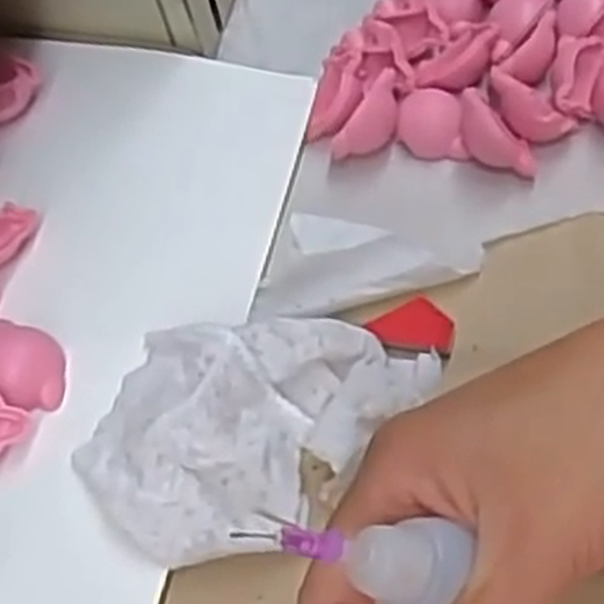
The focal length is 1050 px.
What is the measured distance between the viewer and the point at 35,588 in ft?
1.067

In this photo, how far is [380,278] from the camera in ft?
1.168

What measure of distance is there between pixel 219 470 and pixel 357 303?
2.95 inches

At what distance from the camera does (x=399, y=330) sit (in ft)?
1.144

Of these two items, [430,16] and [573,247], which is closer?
[573,247]

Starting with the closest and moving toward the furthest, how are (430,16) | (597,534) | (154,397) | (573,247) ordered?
(597,534) < (154,397) < (573,247) < (430,16)

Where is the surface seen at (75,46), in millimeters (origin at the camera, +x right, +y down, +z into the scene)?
(-89, -102, 426)

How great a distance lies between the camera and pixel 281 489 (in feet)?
1.063

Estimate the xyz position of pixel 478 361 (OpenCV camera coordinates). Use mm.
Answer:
(59, 20, 347)

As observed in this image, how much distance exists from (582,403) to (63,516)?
16.5 cm

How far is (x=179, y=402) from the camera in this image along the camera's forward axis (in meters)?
0.323

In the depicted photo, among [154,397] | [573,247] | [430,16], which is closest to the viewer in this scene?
[154,397]

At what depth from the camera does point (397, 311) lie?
0.352 meters

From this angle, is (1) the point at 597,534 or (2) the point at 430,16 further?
(2) the point at 430,16

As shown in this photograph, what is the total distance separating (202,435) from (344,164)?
127 millimetres

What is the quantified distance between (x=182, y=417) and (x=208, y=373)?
0.016m

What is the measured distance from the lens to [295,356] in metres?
0.337

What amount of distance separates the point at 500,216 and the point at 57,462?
172mm

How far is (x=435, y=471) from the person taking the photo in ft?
0.832

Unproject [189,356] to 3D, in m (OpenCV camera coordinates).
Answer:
(-0.034, 0.017, 0.333)

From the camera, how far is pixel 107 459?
12.82 inches
